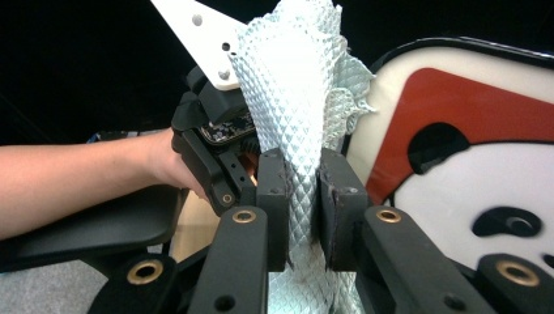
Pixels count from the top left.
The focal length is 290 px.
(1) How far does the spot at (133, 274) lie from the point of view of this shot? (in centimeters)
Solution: Approximately 5.6 centimeters
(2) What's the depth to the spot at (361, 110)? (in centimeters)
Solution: Approximately 9.4 centimeters
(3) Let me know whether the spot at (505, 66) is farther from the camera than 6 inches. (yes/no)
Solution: No
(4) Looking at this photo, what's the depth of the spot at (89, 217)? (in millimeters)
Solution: Approximately 293 millimeters
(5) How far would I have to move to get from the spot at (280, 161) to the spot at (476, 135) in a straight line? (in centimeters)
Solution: Approximately 6.0 centimeters
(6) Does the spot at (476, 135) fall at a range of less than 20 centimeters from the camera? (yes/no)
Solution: Yes
